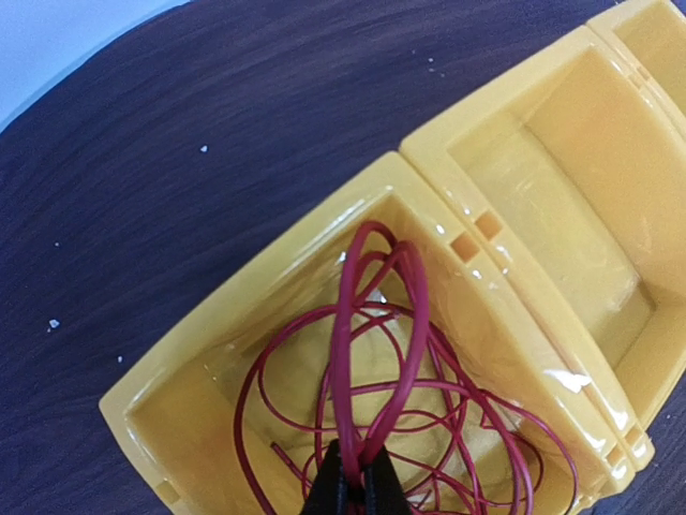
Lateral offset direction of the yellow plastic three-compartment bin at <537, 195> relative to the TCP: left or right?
Right
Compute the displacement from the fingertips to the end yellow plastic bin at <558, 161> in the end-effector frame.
Right by 4.7 inches / up by 2.7 inches / forward by 5.1 inches
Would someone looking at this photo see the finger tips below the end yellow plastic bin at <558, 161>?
Yes
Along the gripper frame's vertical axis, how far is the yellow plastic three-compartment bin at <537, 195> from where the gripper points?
Up by 1.9 inches
